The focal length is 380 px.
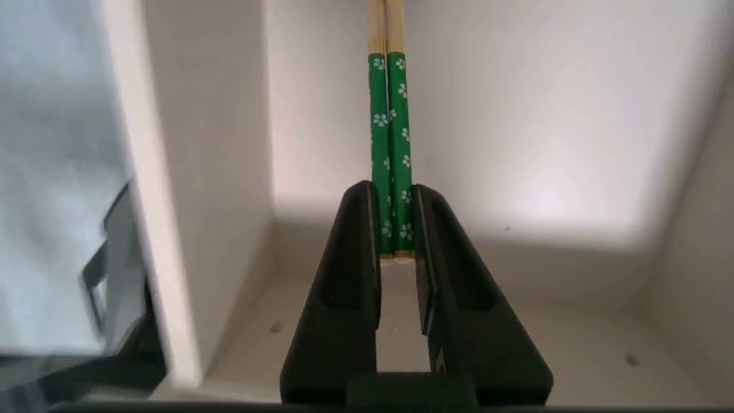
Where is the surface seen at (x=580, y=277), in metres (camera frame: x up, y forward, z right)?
(-0.062, 0.322, 0.187)

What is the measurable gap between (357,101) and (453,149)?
87 mm

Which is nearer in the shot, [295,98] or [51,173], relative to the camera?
[295,98]

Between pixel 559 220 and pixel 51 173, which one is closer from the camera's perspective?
pixel 559 220

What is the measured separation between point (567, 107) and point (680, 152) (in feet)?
0.28

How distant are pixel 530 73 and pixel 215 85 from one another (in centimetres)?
22.2

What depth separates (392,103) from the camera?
0.14 m

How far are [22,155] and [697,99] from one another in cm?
107.7

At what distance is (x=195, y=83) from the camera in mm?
214

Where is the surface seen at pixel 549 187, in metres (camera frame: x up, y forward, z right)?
(0.015, 0.302, 0.150)

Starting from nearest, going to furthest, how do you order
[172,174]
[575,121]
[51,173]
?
[172,174] → [575,121] → [51,173]

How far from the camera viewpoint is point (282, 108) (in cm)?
31.1

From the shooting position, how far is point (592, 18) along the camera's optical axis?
0.847 ft

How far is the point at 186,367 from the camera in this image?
230 millimetres

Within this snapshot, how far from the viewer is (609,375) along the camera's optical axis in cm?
25.4

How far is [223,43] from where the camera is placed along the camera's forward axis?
235mm

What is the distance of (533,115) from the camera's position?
28.6 centimetres

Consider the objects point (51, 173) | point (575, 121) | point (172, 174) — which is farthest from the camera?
point (51, 173)

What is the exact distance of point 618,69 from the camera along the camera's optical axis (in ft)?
0.87

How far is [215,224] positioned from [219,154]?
0.152ft

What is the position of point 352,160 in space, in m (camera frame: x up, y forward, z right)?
(0.039, 0.317, -0.010)

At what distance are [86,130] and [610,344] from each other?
0.90 metres
